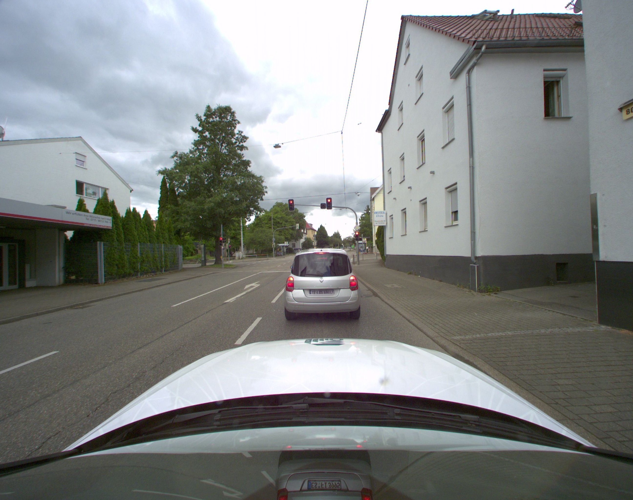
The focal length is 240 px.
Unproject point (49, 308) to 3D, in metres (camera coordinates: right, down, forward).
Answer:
(-8.24, 1.79, 7.19)

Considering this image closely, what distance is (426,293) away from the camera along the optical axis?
7.21m

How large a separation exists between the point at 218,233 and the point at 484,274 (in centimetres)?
2579

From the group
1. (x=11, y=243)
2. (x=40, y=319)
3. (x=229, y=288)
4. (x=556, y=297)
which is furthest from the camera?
(x=11, y=243)

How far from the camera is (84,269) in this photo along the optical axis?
39.7ft

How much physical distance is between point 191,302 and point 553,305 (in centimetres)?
933

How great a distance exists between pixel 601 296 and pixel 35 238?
2077 cm

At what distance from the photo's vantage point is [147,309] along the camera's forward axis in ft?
22.4

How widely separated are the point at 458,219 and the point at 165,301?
1018 cm

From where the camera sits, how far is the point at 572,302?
5.19 metres

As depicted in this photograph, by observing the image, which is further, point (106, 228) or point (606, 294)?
point (106, 228)

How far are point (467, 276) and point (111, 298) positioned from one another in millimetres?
12873

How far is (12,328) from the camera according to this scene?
215 inches

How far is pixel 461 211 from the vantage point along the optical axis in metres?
7.85

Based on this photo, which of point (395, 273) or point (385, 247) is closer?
point (395, 273)

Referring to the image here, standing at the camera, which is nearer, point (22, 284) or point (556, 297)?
point (556, 297)

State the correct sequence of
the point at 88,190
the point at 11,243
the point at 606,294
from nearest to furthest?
the point at 606,294, the point at 11,243, the point at 88,190

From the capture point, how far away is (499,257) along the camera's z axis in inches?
274

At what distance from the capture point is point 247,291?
8.77 metres

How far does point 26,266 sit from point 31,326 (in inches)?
368

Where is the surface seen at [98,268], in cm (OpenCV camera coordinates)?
(-1140, 100, 1214)

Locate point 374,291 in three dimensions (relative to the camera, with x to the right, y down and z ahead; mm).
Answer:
(1819, 1437, 8061)

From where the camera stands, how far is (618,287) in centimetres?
373
